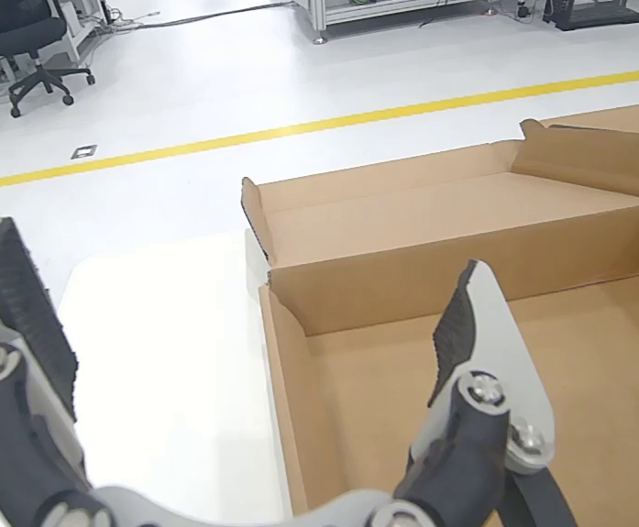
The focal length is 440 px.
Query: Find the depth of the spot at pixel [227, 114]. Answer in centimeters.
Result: Roughly 225.9 cm
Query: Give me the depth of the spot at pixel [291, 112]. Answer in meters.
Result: Roughly 2.220 m
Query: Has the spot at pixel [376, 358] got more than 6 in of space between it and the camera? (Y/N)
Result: Y
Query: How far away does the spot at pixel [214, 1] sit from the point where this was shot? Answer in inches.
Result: Roughly 150.7 in
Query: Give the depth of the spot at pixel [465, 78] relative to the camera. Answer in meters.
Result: Roughly 2.353 m
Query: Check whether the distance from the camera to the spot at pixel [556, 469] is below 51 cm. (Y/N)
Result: Y
